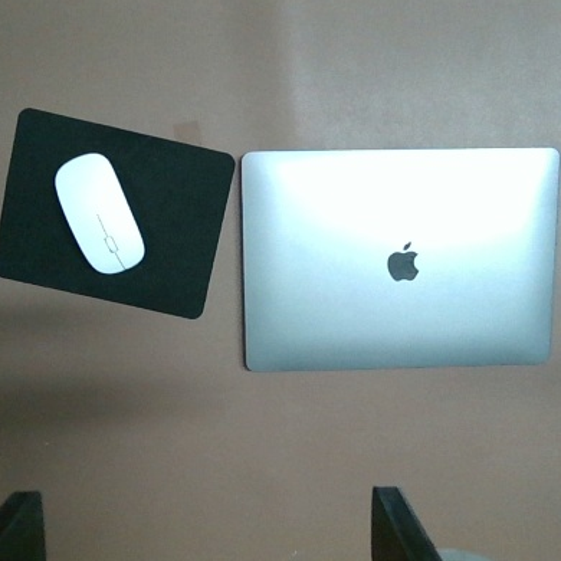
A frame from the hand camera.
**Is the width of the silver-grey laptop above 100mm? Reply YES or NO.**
YES

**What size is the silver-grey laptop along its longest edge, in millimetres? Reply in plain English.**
Around 304mm long.

